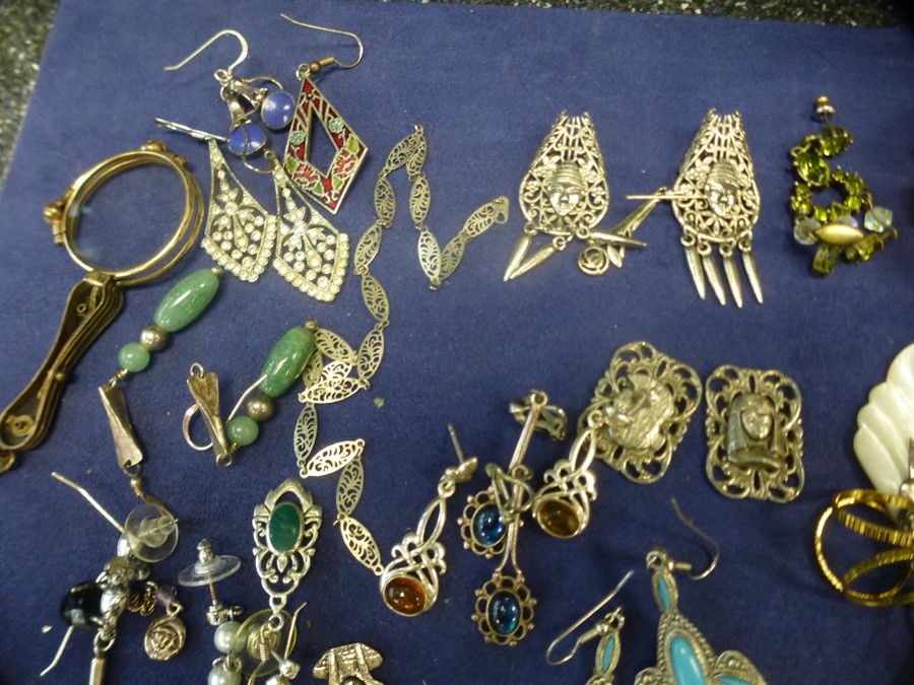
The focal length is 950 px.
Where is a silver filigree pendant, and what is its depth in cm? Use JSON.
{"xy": [642, 410], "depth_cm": 19.7}
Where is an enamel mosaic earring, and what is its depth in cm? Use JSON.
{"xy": [333, 128], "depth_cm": 21.8}
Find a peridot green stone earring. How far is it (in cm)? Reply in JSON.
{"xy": [841, 211], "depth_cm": 21.1}
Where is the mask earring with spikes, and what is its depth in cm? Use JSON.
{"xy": [716, 205], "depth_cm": 21.0}
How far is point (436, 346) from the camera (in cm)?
20.7
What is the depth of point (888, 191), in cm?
21.8
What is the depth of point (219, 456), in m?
0.199
